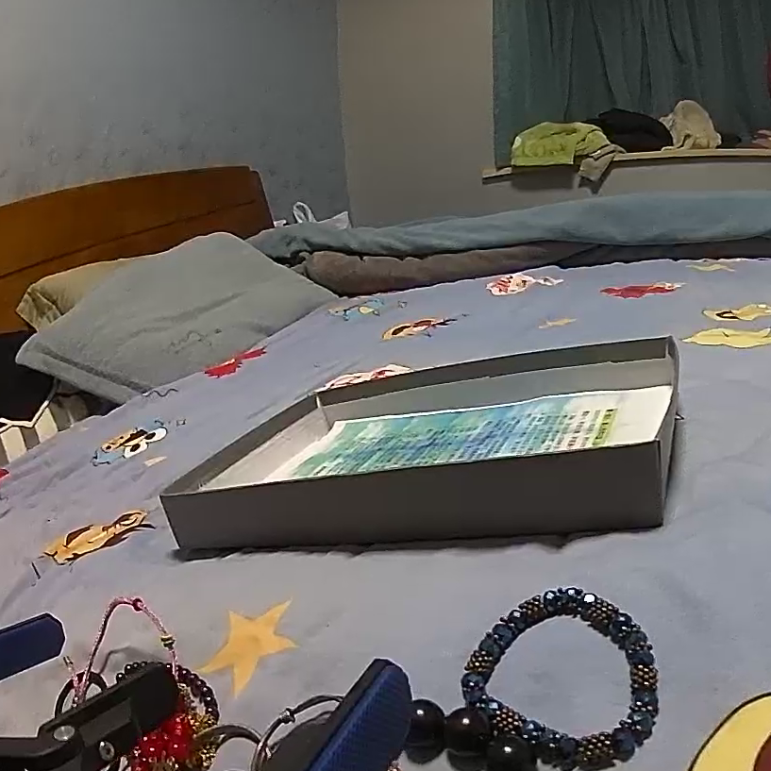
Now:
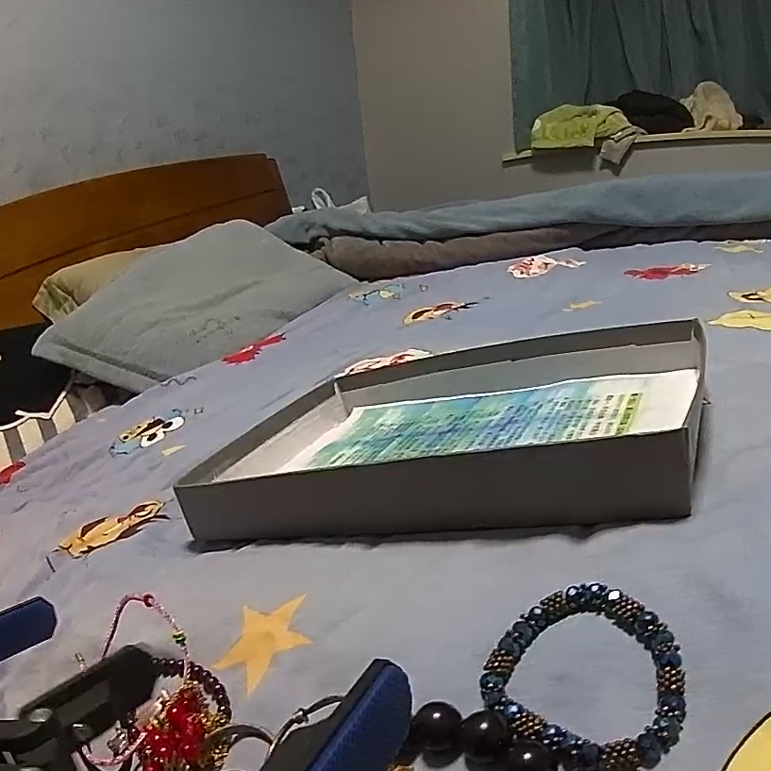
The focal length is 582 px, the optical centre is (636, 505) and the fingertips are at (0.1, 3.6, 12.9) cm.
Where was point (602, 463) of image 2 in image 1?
[578, 474]
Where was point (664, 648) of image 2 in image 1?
[638, 647]
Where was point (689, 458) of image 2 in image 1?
[661, 470]
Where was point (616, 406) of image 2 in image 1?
[592, 421]
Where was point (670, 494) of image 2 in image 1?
[643, 503]
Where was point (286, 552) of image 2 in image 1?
[271, 559]
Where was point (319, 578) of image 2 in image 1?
[303, 584]
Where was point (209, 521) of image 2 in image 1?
[195, 530]
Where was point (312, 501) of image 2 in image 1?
[297, 510]
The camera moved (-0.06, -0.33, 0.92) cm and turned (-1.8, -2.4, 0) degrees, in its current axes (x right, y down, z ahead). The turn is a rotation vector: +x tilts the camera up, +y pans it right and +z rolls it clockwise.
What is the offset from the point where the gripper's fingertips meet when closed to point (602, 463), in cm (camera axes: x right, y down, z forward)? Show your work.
In image 1: (578, 474)
Lens distortion: small
Corrected for the turn = (578, 474) rotated by (1.8, 2.4, 0) degrees = (602, 456)
Parallax in y = 456 - 463 = -7 px, too small to triangulate
Estimated depth ≈ 21.0 cm
Right of the camera = (x - centre x) × depth / focal length = (602 - 636) × 21.0 / 582 = -1.2 cm
Down from the camera = (y - centre y) × depth / focal length = (463 - 505) × 21.0 / 582 = -1.5 cm
Offset = (right, down, depth) - fingertips = (-1.2, -1.5, 21.0) - (0.1, 3.6, 12.9) = (-1.3, -5.1, 8.1) cm
Between the fingers? no
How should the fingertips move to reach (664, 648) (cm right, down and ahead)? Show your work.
In image 1: (638, 647)
Lens distortion: small
Corrected for the turn = (638, 647) rotated by (1.8, 2.4, 0) degrees = (662, 628)
Parallax in y = 628 - 648 = -20 px
Pixels from centre = 628 - 505 = 123 px
Depth = (focal length × move down - pixels from centre × move ahead) / parallax = (582 × (-0.33) - 123 × 0.92) / (-20) = (-192.06 - 113.16) / (-20) = -305.22 / (-20) = 15.3 cm
Right of the camera = (x - centre x) × depth / focal length = (664 - 636) × 15.3 / 582 = 0.7 cm
Down from the camera = (y - centre y) × depth / focal length = (648 - 505) × 15.3 / 582 = 3.8 cm
Offset = (right, down, depth) - fingertips = (0.7, 3.8, 15.3) - (0.1, 3.6, 12.9) = (0.6, 0.2, 2.4) cm
Between the fingers? no
